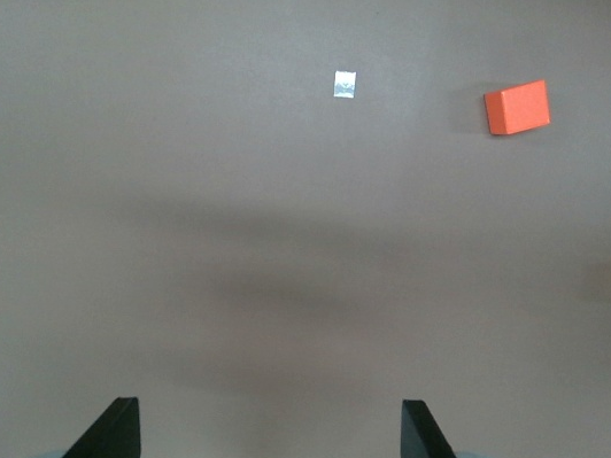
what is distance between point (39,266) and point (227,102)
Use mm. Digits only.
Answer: 335
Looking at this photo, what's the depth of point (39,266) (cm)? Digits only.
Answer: 58.7
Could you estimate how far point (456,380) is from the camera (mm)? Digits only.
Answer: 622
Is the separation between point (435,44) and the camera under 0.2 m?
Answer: No.
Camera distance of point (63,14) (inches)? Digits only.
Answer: 20.5
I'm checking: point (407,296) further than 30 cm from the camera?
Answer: Yes.
